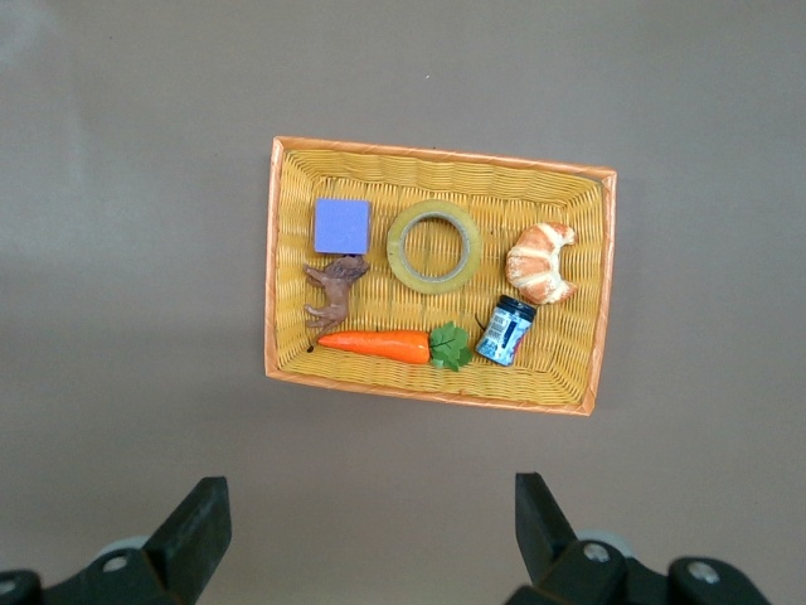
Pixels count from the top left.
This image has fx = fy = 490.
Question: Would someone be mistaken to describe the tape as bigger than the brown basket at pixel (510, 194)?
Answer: yes

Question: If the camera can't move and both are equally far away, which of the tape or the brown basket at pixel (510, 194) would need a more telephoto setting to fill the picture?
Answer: the tape

